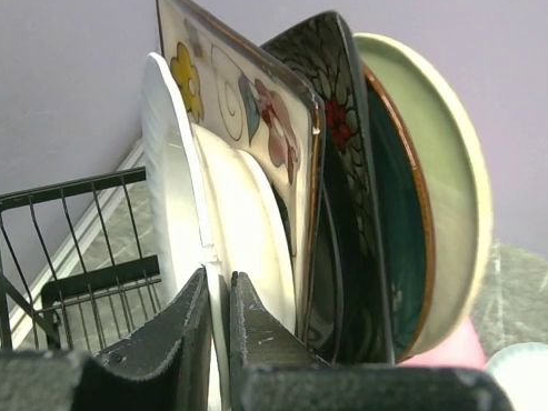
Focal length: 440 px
What is the distance between the camera and the dish rack at (55, 238)?
Answer:
~54.2 cm
What is the distance between the camera and the white plate at (169, 149)?
Answer:
~22.2 cm
What is the distance between the camera and the spot at (532, 83)?
Answer:
~50.5 cm
What is the distance between the camera and the spot at (465, 137)?
Answer:
~21.1 cm
What is the distance between the camera and the spot at (7, 29)?
Answer:
~36.3 cm
What is the distance between the camera and the spot at (272, 1)?
Answer:
~54.2 cm
